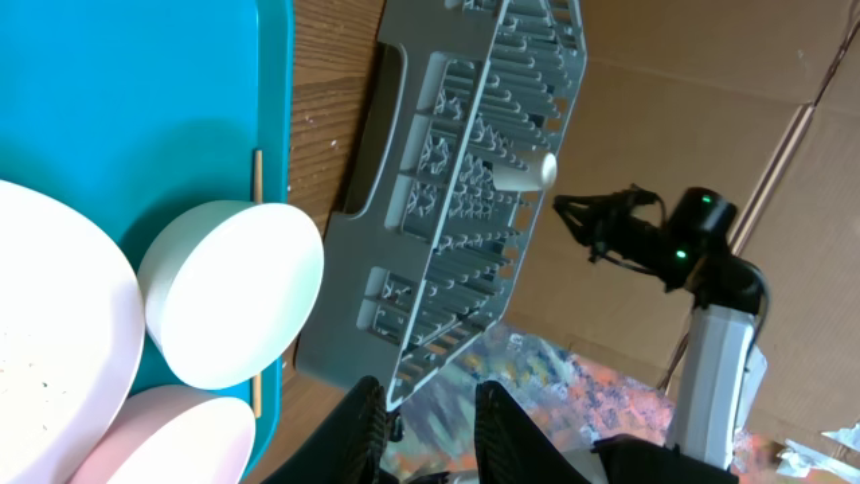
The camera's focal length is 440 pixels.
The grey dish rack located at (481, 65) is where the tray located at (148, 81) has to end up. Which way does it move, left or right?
right
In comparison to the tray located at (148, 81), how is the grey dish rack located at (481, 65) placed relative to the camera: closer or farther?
farther
